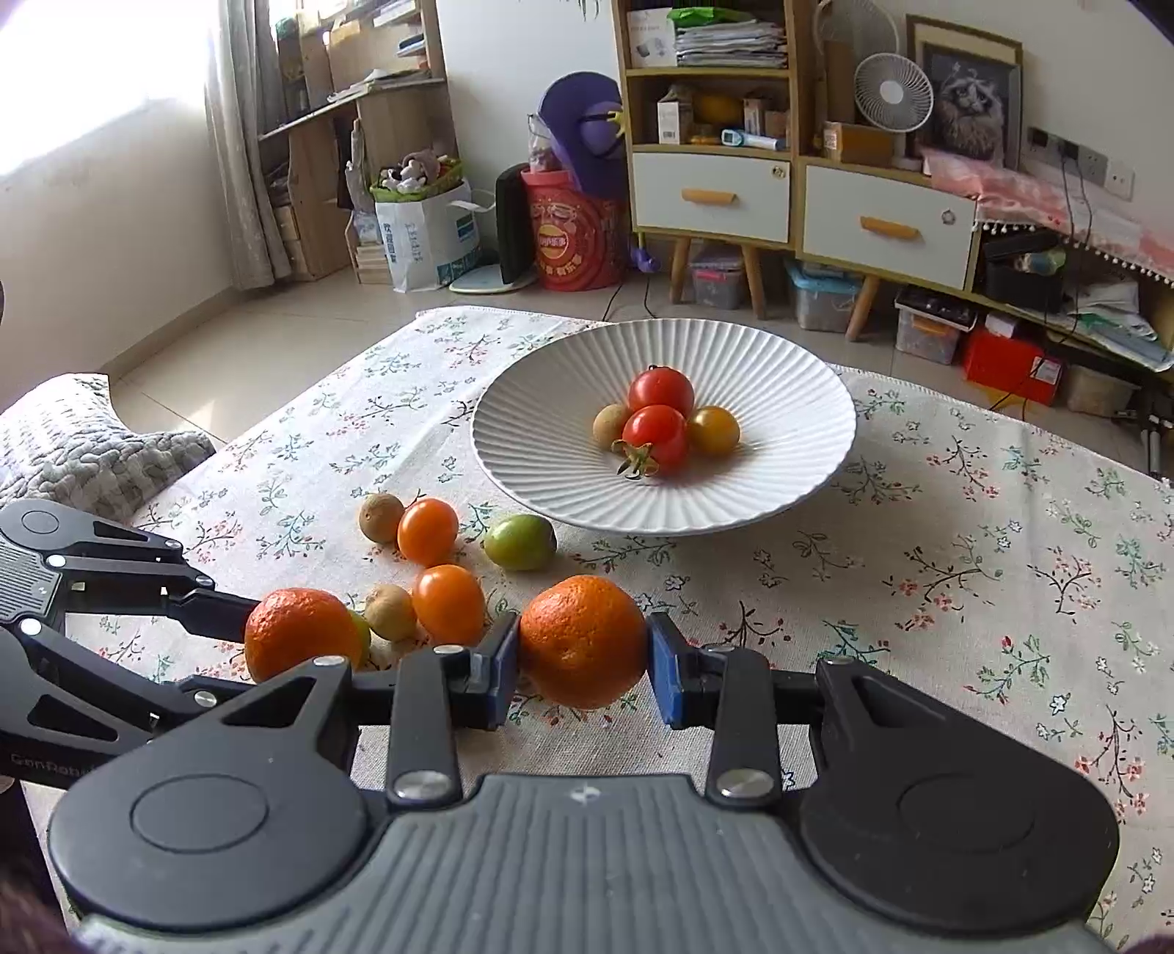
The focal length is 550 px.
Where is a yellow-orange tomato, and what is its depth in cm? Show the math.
Pixel: (425, 534)
Endpoints: (415, 562), (438, 500)
Apparent size = √((438 − 415)² + (562 − 500)²) = 66 px
True size ≈ 3.3 cm
Depth = focal length × true size / apparent size = 550 × 3.3 / 66 = 27.5 cm
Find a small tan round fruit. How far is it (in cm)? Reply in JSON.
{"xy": [381, 511], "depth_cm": 27.7}
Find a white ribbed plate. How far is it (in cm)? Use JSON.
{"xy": [792, 409], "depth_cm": 28.7}
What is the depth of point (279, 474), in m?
0.349
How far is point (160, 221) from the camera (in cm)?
146.8
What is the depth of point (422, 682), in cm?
8.6
